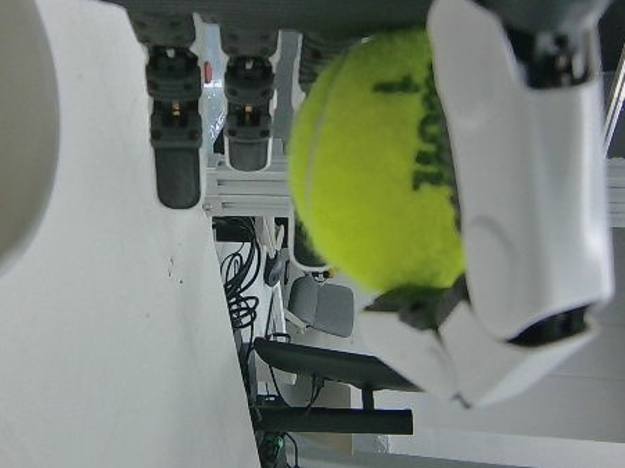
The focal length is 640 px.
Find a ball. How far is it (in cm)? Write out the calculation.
Pixel: (376, 162)
Opposite edges: (351, 47), (388, 292)
Size in pixels = √((388 − 351)² + (292 − 47)²) = 248 px
True size ≈ 4.5 cm
Depth = focal length × true size ÷ size in pixels = 640 × 4.5 ÷ 248 = 11.6 cm
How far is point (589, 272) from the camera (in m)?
0.083
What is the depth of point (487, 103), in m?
0.078
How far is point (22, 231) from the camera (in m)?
0.205
